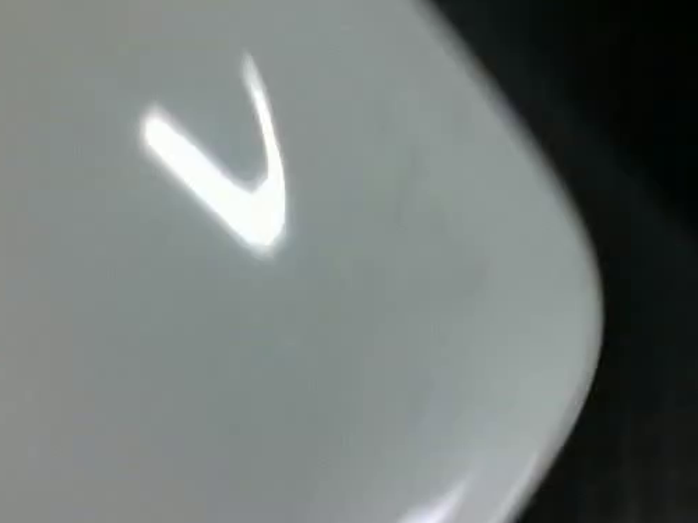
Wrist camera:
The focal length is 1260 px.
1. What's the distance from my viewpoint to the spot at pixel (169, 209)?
Approx. 22.9 cm.
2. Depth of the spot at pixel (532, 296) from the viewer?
Approx. 24.3 cm.
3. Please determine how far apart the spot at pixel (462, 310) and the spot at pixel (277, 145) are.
Approx. 4.7 cm.
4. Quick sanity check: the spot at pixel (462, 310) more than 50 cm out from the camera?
No.
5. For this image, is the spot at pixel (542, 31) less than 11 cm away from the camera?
No.
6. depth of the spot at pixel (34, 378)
Approx. 22.5 cm.
